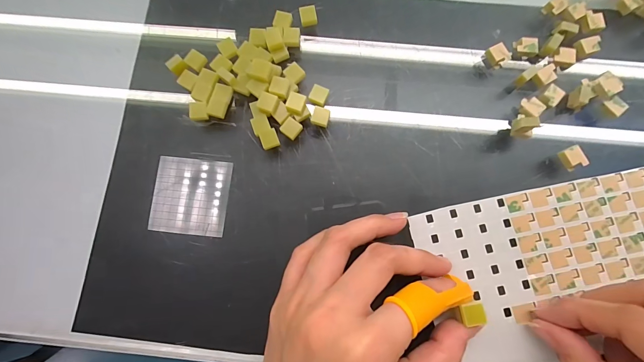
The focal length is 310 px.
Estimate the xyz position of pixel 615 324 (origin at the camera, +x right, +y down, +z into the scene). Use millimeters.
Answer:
(129, 63, 135)

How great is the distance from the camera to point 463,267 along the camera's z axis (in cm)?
17.7

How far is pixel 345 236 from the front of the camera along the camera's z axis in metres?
0.155

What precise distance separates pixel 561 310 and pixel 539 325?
0.014 metres

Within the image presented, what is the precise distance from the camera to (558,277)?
175 millimetres

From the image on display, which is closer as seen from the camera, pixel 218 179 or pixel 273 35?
pixel 273 35

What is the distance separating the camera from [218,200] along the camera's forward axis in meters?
2.479

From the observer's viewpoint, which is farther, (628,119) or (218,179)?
(218,179)

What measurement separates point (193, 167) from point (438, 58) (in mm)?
2147

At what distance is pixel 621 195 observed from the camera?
18.2 centimetres

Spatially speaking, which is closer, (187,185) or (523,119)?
(523,119)

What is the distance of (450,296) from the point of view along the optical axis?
0.150 m

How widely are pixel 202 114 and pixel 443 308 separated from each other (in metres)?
0.172

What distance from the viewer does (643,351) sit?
12.6 centimetres

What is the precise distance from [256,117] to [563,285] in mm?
204

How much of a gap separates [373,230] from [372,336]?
5.4 centimetres

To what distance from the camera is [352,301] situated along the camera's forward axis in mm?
134

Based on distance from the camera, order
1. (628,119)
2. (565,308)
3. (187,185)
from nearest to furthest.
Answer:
1. (565,308)
2. (628,119)
3. (187,185)

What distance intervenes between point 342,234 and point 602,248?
15.4cm

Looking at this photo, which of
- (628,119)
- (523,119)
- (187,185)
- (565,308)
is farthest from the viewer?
(187,185)

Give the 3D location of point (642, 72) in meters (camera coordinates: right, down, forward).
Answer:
(0.902, -0.304, 0.863)

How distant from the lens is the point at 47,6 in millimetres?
1422

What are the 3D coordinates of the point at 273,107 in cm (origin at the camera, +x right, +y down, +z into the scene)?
(-3.0, -4.4, 18.7)
